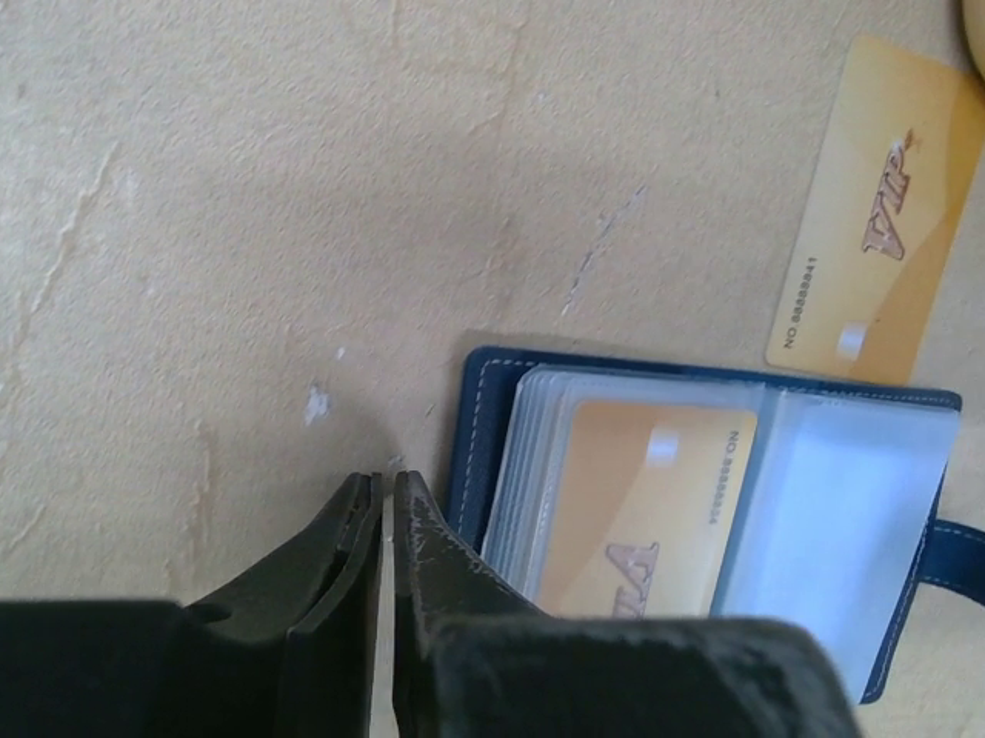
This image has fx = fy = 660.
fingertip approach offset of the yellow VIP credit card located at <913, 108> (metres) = 0.09
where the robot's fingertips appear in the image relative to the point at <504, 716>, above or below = above
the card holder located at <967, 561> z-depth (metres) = 0.19
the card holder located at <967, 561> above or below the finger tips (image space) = below
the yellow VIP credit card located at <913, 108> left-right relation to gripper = right
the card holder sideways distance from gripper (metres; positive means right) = 0.17
